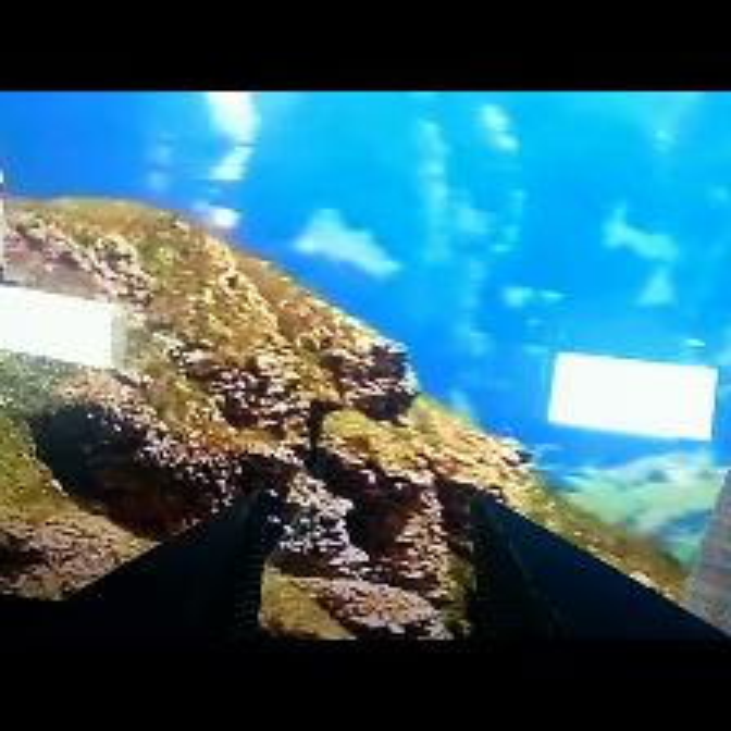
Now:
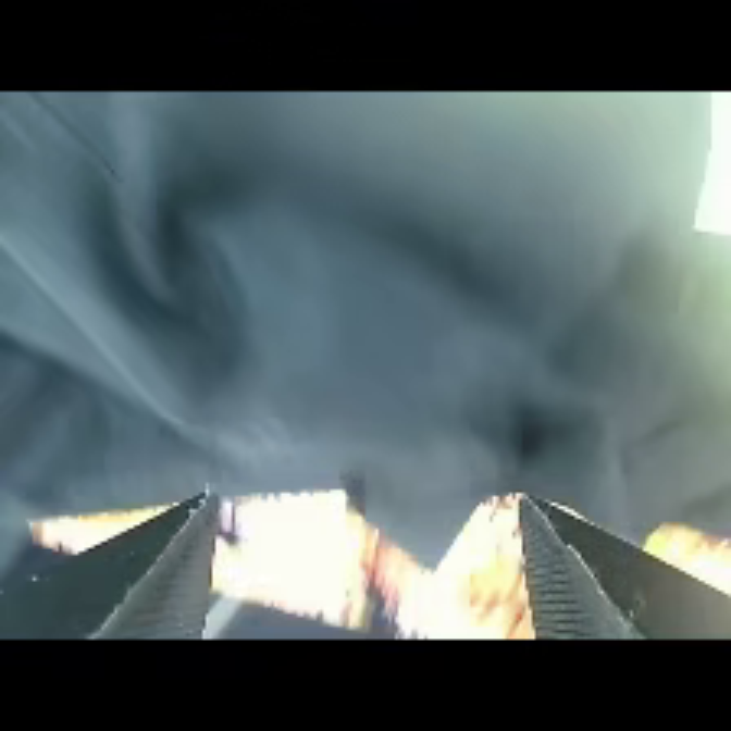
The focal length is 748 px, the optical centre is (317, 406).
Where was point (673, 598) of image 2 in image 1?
on the gripper
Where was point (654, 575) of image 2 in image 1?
on the gripper
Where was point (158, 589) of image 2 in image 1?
on the gripper
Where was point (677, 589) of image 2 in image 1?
on the gripper
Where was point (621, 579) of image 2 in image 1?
on the gripper
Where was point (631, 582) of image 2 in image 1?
on the gripper
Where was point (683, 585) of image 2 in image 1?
on the gripper
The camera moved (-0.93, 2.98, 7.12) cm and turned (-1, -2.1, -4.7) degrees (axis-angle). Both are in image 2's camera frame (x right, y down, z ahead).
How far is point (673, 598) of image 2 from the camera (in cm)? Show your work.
Same point in image 1: it moves with the camera, so can't triangulate
Estimated depth ≈ 12.1 cm
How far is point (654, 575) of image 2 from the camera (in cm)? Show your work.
Same point in image 1: it moves with the camera, so can't triangulate
Estimated depth ≈ 13.0 cm
